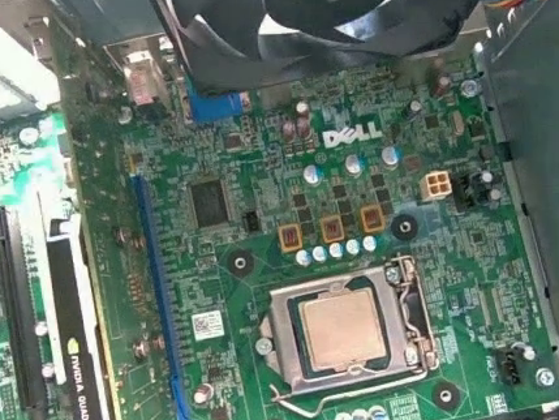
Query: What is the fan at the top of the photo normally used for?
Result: It moves air to keep the computer parts cool.
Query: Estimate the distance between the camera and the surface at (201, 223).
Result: 23.2 cm
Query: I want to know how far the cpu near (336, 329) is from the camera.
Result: 21.8 cm
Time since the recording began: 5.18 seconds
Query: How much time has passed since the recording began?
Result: 5.18 seconds
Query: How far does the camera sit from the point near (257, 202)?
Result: 23.3 cm
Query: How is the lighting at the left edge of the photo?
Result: Very bright and washed out
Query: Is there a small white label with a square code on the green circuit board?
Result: Yes, there is a small white label with a square code on the board.
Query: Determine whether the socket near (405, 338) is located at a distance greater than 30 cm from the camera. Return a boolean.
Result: false
